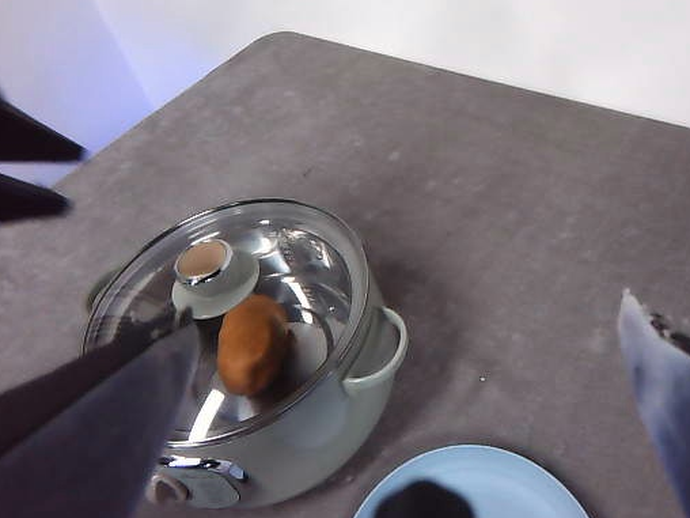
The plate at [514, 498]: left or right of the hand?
Right.
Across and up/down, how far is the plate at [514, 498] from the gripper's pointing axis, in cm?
Right by 8.0 cm, down by 32.3 cm.
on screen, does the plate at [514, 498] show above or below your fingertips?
Below.
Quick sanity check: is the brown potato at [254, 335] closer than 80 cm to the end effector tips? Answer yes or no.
Yes.
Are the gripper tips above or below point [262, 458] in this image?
Above.
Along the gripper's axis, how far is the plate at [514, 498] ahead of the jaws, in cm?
25.6 cm.
